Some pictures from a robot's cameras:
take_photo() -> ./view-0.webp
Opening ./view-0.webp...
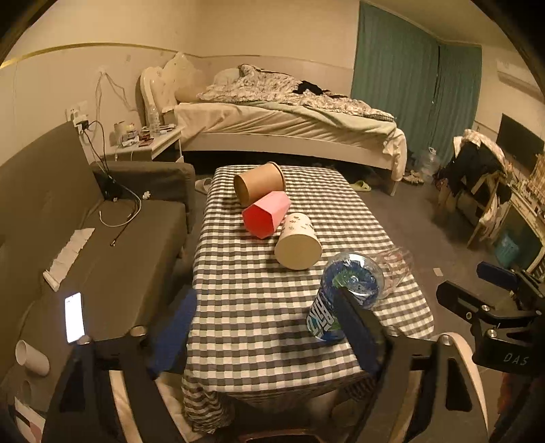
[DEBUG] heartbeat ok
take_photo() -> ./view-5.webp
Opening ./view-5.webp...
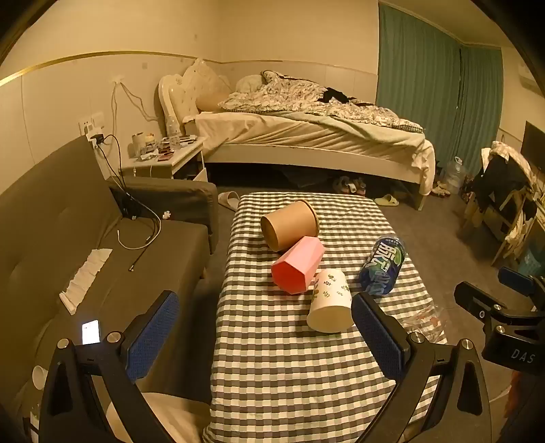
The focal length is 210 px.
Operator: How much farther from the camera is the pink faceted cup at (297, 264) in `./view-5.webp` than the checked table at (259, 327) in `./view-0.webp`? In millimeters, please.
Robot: 51 millimetres
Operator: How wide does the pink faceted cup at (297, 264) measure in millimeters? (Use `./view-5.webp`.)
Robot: 59 millimetres
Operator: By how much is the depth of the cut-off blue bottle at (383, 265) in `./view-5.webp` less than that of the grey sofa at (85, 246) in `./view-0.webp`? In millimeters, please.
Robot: 276 millimetres
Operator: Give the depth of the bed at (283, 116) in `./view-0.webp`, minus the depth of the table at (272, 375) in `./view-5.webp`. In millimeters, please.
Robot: 1054 millimetres
